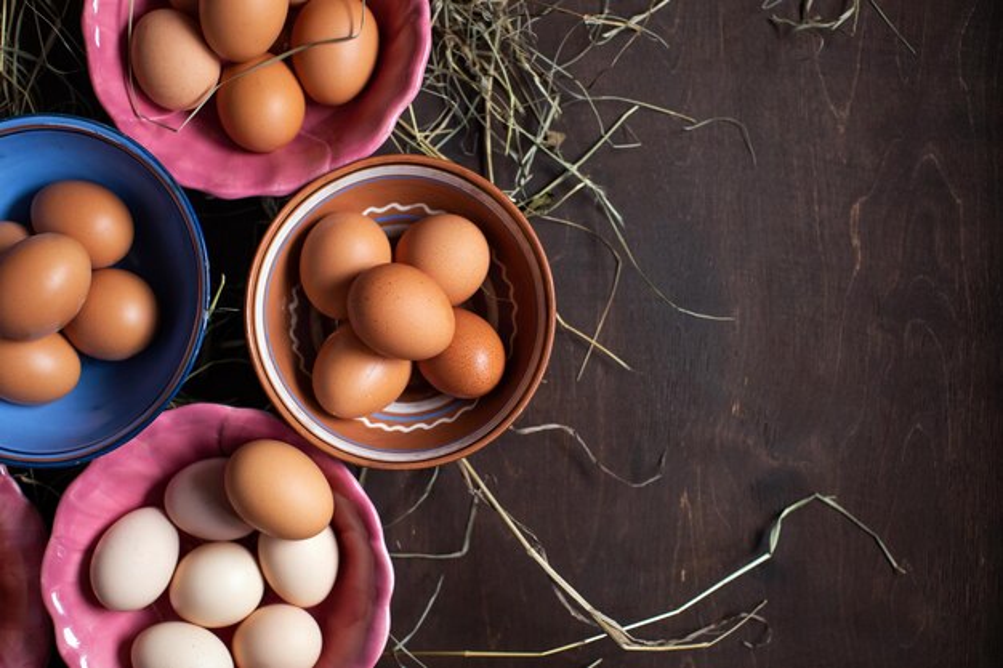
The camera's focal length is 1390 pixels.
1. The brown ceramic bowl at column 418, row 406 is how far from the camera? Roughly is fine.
Depth: 740mm.
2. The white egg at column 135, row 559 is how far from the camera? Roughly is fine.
Depth: 698mm.
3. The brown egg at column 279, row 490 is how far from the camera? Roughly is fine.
Depth: 678mm.
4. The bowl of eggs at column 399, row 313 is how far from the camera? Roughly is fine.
Depth: 672mm.
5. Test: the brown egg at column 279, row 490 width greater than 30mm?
yes
